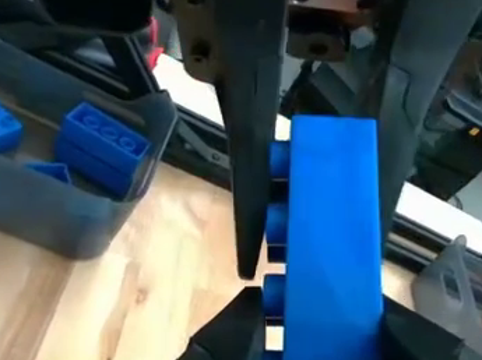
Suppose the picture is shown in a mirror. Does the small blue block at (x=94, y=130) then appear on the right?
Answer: yes
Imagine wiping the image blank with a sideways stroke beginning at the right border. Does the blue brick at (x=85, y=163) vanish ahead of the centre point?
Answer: no
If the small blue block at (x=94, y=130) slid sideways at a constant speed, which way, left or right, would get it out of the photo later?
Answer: right
